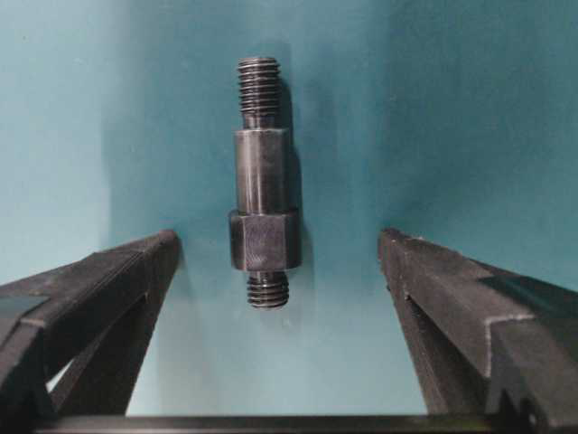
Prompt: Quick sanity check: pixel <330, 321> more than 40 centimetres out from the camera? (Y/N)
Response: N

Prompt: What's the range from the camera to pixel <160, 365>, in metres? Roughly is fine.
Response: 0.17 metres

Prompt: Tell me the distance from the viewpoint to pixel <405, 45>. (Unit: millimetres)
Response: 158 millimetres

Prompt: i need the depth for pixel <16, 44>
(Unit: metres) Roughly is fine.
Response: 0.16 metres

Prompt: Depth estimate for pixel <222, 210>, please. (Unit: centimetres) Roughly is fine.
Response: 17 centimetres

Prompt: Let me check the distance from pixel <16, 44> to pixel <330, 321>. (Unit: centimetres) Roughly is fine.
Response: 12 centimetres

